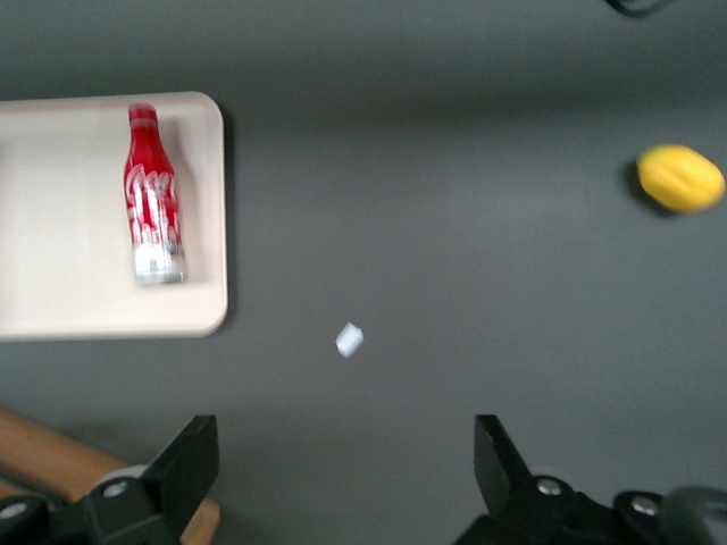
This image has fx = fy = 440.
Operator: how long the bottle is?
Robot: 19.4 cm
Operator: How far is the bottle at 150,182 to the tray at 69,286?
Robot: 16.7 cm
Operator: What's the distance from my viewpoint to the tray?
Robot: 49.8 cm
